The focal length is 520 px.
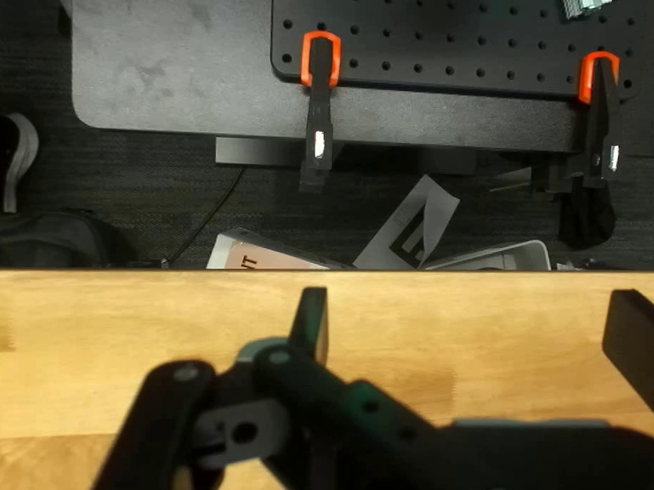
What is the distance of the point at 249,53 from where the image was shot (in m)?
0.48

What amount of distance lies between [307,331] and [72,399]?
440mm

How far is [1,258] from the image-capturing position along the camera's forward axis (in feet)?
3.26

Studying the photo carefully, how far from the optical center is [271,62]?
1.580 ft

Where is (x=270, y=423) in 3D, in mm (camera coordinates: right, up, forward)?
(-12, -39, 114)

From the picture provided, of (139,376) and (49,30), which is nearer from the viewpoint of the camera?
(139,376)

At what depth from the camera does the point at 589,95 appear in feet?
1.59

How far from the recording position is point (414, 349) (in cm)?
50.4

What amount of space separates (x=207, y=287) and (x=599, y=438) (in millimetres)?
428

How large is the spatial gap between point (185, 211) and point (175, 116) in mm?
799

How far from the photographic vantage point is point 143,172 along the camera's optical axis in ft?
4.08

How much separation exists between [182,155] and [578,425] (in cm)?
124.1

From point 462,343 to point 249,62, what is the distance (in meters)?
0.33

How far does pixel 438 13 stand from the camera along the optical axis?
1.572 ft

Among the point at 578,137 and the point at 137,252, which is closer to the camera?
the point at 578,137

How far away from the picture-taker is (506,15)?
1.579ft

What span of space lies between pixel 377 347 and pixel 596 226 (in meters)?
0.75

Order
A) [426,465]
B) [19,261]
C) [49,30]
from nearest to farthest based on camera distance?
[426,465], [19,261], [49,30]

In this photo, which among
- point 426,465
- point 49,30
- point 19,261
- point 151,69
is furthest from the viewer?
point 49,30

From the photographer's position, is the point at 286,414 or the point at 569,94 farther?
the point at 569,94

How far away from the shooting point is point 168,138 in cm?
124.5

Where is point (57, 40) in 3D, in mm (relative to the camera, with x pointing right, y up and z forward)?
(-604, 461, 1227)

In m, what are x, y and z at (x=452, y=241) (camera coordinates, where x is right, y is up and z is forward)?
(0.320, 0.010, 1.305)
